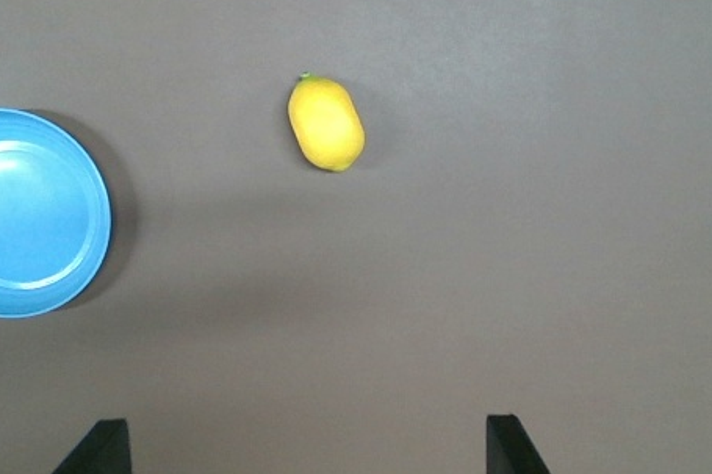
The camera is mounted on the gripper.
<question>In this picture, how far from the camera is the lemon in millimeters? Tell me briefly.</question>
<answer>The lemon has a depth from the camera of 533 millimetres.</answer>
